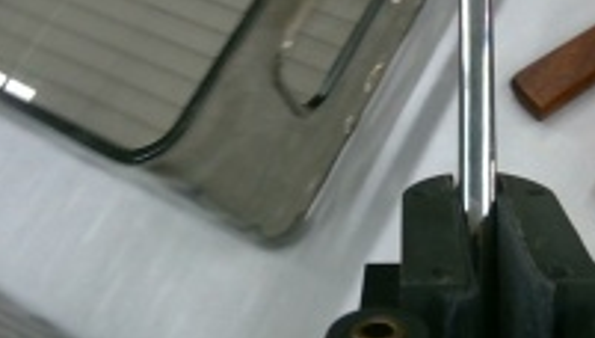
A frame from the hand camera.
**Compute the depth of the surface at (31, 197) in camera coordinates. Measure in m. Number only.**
0.240

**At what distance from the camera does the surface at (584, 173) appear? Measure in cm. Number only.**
17.7

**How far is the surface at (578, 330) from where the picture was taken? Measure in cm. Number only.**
6.7

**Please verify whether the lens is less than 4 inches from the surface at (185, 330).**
No.

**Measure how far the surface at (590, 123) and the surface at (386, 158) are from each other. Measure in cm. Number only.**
6.4

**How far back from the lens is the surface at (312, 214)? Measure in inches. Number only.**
7.9

